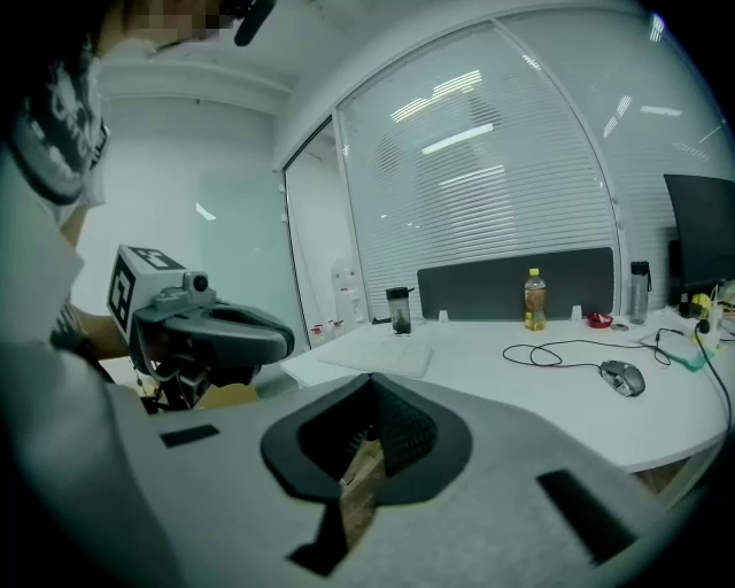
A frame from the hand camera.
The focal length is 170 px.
- Can you tell how far pixel (422,369) is from the camera? Use cm. A rough figure will do.
- 40 cm
- Can you tell how far pixel (291,322) is from the camera? Use cm. A rough figure will do.
- 167 cm
- Can you tell how far pixel (408,213) is from the camera? Use cm. A rough figure will do.
- 82 cm
- Can you tell how far pixel (394,268) is from the camera? Use cm. A rough figure will do.
- 92 cm
- Can you tell how far pixel (285,368) is from the camera? Use cm. A rough figure will do.
- 54 cm
- Can you tell how far pixel (505,370) is from the camera? Use cm. A rough figure will do.
- 33 cm
